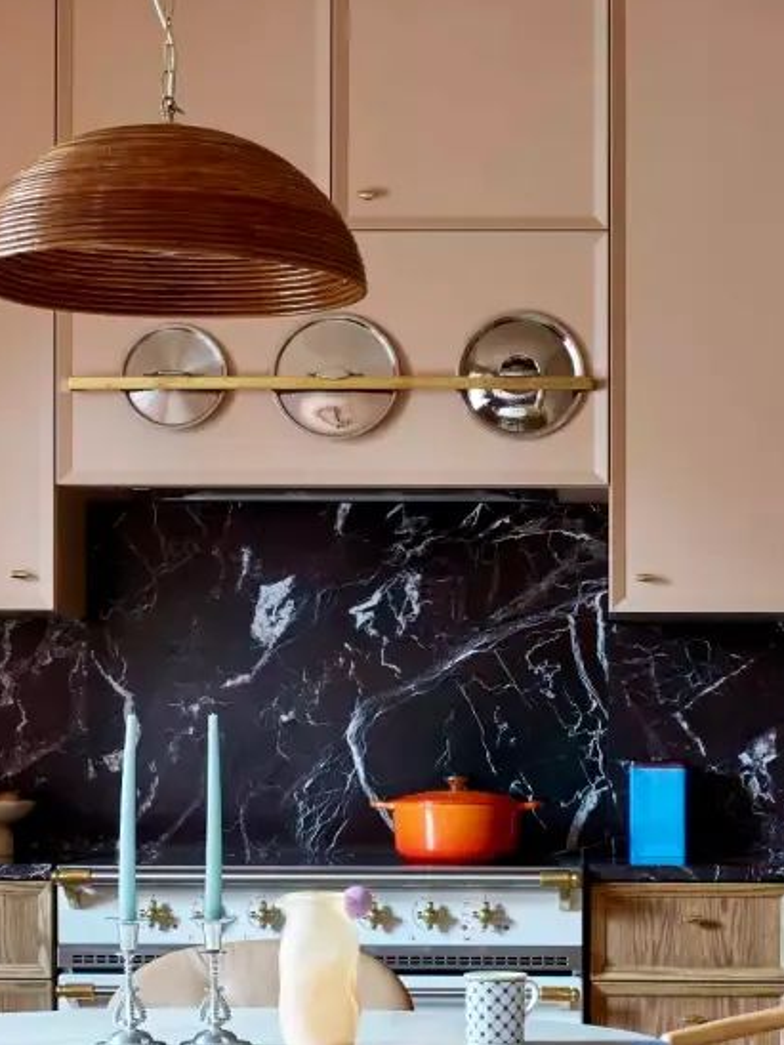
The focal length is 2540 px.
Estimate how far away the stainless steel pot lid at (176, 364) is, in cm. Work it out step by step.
Edge pixels: (120, 371), (232, 371)
True size ≈ 21.7 cm
Size in the image = 232 − 120 = 112 px
Depth = focal length × true size / size in the image = 2540 × 21.7 / 112 = 492.1 cm
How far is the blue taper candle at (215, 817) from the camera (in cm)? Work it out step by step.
Edge pixels: (214, 712), (214, 922)
True size ≈ 24.8 cm
Size in the image = 922 − 712 = 210 px
Depth = focal length × true size / size in the image = 2540 × 24.8 / 210 = 300.0 cm
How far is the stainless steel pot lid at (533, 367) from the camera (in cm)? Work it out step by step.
Edge pixels: (458, 374), (591, 375)
True size ≈ 25.5 cm
Size in the image = √((591 − 458)² + (375 − 374)²) = 133 px
Depth = focal length × true size / size in the image = 2540 × 25.5 / 133 = 487.0 cm
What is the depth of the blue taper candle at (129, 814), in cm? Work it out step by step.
Edge pixels: (129, 701), (126, 927)
True size ≈ 26.8 cm
Size in the image = √((129 − 126)² + (927 − 701)²) = 226 px
Depth = focal length × true size / size in the image = 2540 × 26.8 / 226 = 301.2 cm
